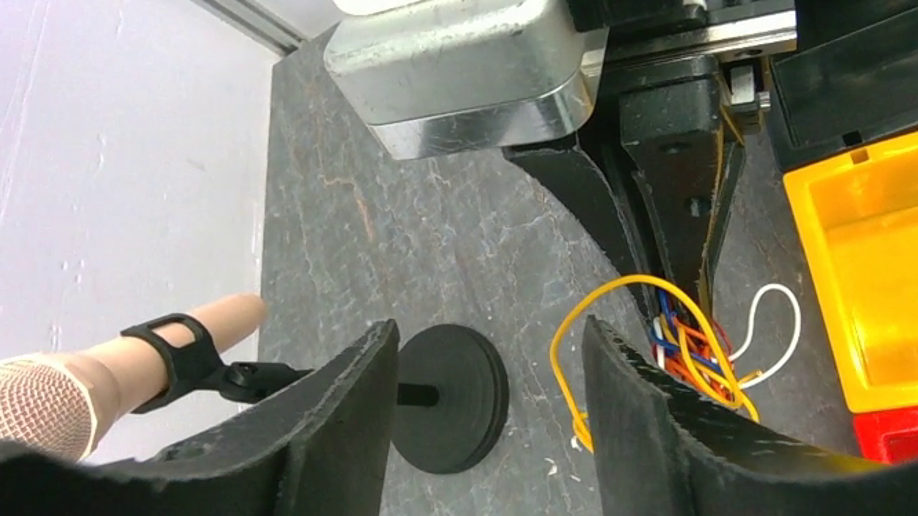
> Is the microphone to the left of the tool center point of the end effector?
Yes.
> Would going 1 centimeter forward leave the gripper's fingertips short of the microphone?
Yes.
